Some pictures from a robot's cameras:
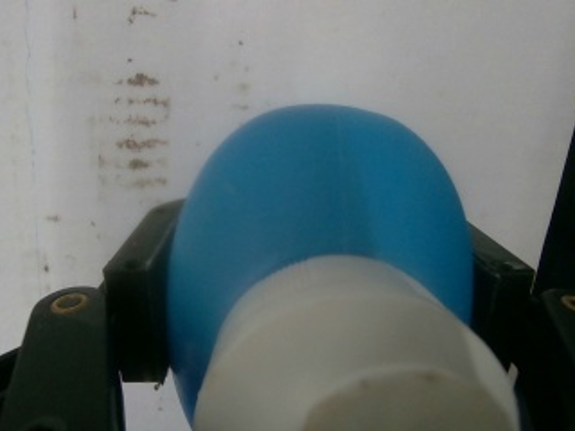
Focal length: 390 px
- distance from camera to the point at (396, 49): 0.21 meters
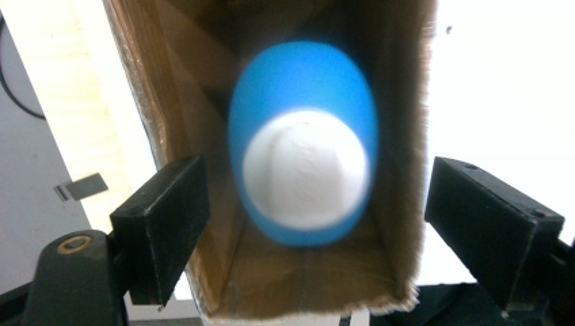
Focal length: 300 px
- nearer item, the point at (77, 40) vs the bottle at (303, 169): the bottle at (303, 169)
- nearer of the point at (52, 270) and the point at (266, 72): the point at (52, 270)
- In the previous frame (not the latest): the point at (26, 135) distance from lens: 0.21 meters
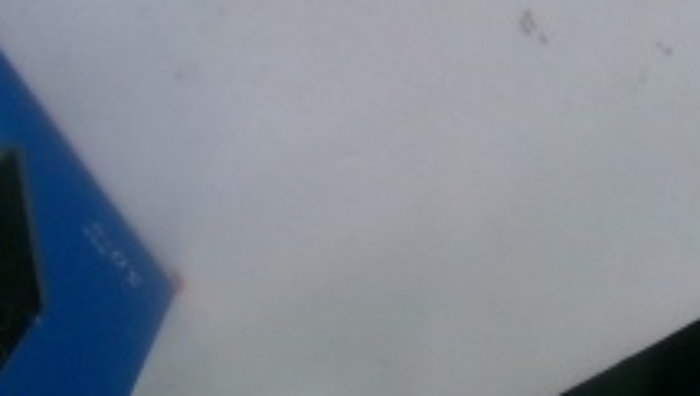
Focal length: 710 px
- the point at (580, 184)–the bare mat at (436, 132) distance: 0.07 meters
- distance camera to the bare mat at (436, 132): 0.30 meters
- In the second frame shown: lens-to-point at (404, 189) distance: 0.11 meters
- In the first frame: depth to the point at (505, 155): 0.23 meters
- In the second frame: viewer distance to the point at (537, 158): 0.27 meters
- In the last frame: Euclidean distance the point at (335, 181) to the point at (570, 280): 0.12 meters
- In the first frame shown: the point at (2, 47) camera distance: 0.20 meters
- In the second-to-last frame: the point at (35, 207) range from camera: 1.02 meters
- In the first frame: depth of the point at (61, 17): 0.20 meters
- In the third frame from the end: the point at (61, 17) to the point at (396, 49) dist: 0.18 meters
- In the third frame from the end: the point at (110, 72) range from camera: 0.20 meters
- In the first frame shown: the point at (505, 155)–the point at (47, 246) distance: 0.27 meters
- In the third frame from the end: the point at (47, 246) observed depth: 0.22 meters
